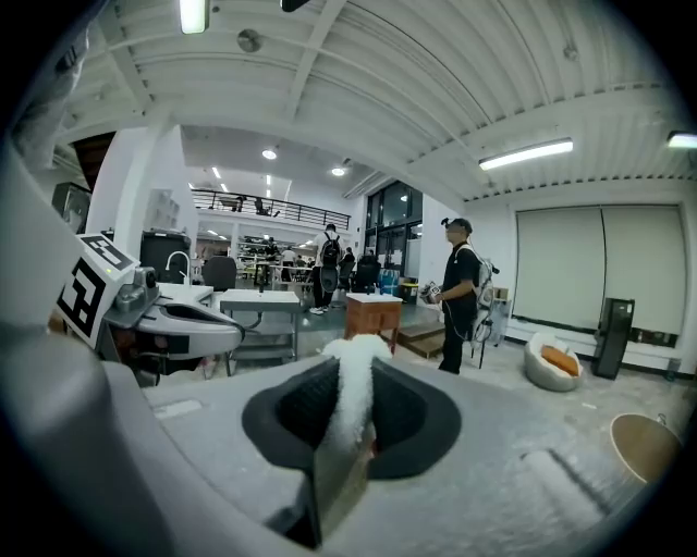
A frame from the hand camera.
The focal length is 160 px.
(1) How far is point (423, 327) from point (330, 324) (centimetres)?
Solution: ~159.4 cm
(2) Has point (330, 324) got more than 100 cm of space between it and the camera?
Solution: yep
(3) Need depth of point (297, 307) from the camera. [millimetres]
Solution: ~1460 mm
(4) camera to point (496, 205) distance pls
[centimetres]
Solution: ~274.9 cm
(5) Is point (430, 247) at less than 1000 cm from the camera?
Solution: yep
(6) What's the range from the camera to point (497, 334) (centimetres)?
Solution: ~226.8 cm
